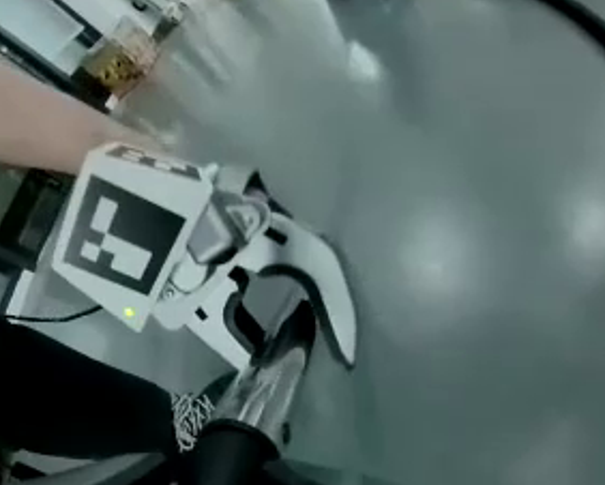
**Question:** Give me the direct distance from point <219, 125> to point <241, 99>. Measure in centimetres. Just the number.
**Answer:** 12.8

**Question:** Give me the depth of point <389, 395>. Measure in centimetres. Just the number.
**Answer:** 44.0

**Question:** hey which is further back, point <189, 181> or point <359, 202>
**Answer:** point <359, 202>

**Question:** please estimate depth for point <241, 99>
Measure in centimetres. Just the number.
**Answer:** 118.8

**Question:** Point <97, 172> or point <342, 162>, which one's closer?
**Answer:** point <97, 172>

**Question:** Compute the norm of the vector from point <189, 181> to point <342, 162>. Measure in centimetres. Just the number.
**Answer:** 62.5

